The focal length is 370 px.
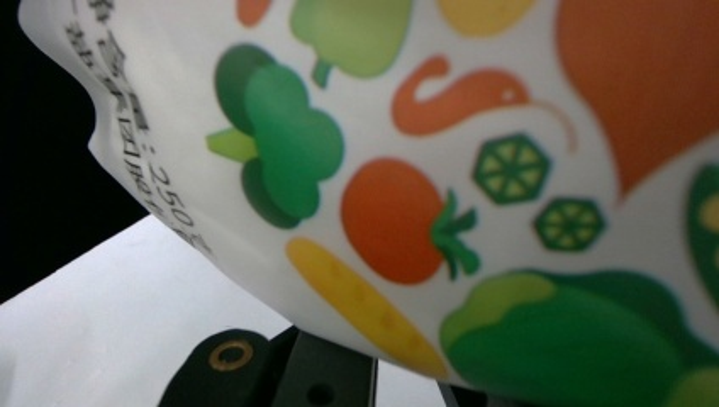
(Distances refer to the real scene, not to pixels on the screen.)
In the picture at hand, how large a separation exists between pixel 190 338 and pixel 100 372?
0.057 meters

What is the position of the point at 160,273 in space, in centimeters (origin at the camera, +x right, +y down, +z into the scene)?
(-14.6, 5.2, 27.0)

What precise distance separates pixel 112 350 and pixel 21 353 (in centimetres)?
7.8

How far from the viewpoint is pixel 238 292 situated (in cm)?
23.3

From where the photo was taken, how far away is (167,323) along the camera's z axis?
0.756 feet

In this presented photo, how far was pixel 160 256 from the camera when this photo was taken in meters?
0.287

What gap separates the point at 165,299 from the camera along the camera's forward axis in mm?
247

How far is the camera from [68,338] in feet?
0.805

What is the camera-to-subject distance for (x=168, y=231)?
313 millimetres

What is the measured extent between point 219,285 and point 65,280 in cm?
15.9

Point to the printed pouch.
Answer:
(475, 170)

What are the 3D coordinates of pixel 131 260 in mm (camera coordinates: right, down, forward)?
(-183, 46, 295)

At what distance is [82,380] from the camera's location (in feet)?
0.702

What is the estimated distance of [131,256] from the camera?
298mm

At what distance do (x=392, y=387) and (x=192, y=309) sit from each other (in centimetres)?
14.1
